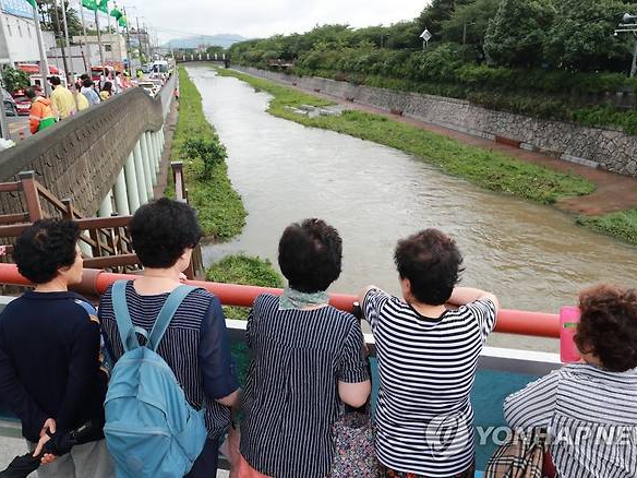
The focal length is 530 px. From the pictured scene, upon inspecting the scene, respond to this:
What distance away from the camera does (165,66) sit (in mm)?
60082

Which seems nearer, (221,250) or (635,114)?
(221,250)

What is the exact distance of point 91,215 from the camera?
7912 millimetres

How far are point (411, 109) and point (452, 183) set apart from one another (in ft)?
47.2

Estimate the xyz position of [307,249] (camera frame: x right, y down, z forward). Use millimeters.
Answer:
(-32, 30, 1514)

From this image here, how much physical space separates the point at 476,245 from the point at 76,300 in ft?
36.6

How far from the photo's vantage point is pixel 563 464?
1492 mm

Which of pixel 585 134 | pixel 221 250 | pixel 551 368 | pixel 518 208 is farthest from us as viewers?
pixel 585 134

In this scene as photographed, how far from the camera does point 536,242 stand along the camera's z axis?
11926mm

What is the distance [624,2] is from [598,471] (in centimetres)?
2012

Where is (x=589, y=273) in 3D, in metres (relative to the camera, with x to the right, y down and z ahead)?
(5.26, 0.67, 10.19)

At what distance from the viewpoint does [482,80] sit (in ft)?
77.2

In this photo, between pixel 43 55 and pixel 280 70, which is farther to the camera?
pixel 280 70

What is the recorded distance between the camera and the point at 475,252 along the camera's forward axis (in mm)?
11571

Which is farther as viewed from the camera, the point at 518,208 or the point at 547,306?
the point at 518,208

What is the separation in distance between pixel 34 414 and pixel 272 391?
0.84 metres

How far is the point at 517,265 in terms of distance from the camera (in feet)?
35.4

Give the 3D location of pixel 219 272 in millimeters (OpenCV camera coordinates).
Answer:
(-1815, 612, 9809)

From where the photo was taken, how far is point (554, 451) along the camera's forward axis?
149 centimetres

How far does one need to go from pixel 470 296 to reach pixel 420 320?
264 mm

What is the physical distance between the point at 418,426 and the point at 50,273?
126 centimetres

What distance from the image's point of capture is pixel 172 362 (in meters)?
1.60

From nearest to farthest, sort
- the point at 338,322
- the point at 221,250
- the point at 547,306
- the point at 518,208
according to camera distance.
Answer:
the point at 338,322, the point at 547,306, the point at 221,250, the point at 518,208
